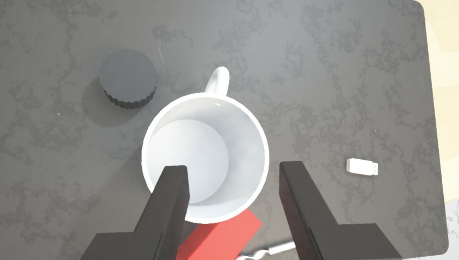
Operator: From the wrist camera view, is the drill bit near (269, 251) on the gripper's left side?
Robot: no
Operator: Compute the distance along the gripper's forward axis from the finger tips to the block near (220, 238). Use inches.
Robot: Approx. 2.4in.
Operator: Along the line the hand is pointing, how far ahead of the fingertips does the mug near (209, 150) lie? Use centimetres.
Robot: The mug near (209, 150): 13.2cm.
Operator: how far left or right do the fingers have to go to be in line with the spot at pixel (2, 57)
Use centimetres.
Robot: Roughly 20.4cm left for the spot at pixel (2, 57).
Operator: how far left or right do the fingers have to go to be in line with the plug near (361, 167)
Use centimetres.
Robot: 15.7cm right, more or less.
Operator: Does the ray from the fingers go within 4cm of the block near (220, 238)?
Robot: no
